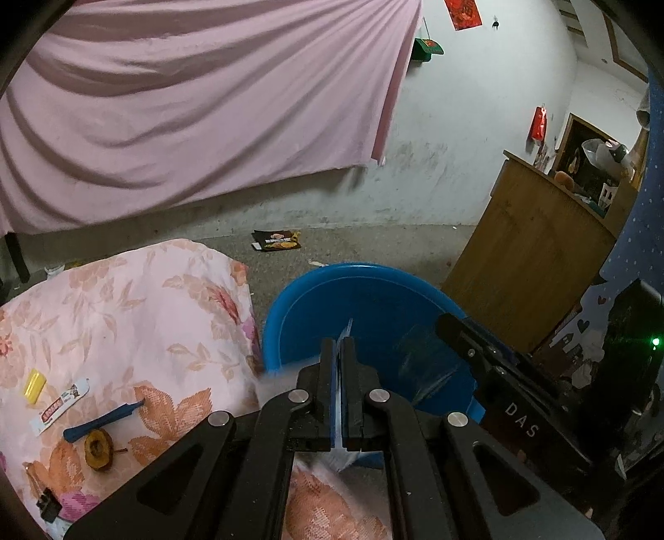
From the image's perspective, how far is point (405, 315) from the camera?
36.8 centimetres

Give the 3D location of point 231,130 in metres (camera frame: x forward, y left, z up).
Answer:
(0.726, 0.354, 0.521)

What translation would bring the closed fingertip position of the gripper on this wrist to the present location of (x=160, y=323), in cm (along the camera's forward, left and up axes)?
(2.9, 13.1, 0.2)

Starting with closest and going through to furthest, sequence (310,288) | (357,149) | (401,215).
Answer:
(310,288) → (357,149) → (401,215)

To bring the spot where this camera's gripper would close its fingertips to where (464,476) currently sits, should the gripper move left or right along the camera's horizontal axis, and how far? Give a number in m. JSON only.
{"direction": "right", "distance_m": 0.032}

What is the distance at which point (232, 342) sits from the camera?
196 millimetres

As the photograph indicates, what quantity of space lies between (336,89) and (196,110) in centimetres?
52.6

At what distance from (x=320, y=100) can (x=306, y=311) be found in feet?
2.84

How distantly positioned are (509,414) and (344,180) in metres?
1.24

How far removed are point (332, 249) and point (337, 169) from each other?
38.6cm

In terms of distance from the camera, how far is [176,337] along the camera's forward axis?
0.16 meters

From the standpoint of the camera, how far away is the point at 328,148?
3.141ft

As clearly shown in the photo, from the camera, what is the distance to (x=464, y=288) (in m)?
0.76

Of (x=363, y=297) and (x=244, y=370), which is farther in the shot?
(x=363, y=297)

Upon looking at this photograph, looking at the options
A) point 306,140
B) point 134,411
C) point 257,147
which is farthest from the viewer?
point 306,140

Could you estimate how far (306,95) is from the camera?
2.480 ft

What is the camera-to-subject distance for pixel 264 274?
979 mm

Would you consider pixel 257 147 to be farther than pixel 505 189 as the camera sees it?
Yes

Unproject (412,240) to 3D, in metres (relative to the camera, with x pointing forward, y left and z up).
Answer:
(1.493, -0.482, 0.240)

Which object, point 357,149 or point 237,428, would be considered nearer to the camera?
point 237,428

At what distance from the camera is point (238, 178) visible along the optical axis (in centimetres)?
86.2

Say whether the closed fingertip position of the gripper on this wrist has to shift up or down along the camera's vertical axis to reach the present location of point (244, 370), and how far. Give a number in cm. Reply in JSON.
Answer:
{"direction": "down", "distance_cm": 3.4}

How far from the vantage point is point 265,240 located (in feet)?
3.70

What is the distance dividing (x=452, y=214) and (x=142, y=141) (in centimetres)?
201.7

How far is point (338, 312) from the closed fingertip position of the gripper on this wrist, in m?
0.24

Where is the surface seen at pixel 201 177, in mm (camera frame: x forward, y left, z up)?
(764, 467, 361)

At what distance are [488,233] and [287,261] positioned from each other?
0.78 metres
